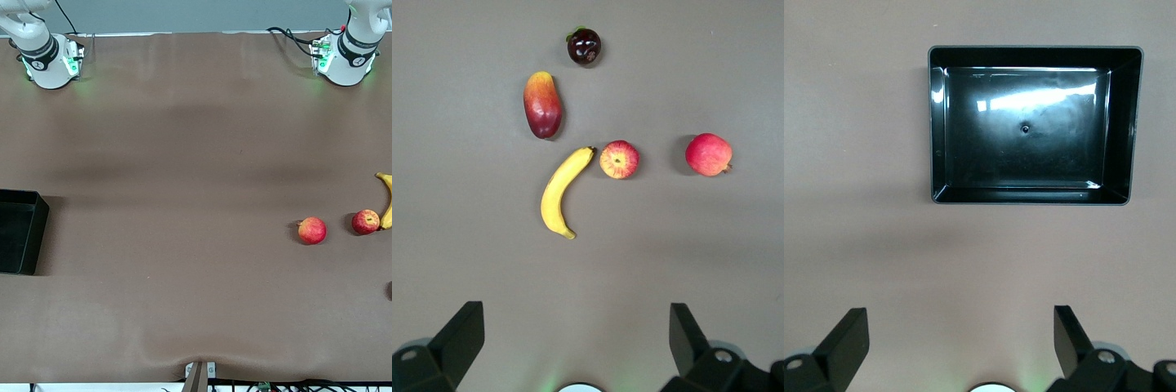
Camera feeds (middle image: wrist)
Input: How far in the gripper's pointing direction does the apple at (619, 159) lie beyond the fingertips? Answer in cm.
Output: 41.4 cm
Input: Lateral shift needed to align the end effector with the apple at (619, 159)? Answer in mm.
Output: right 51 mm
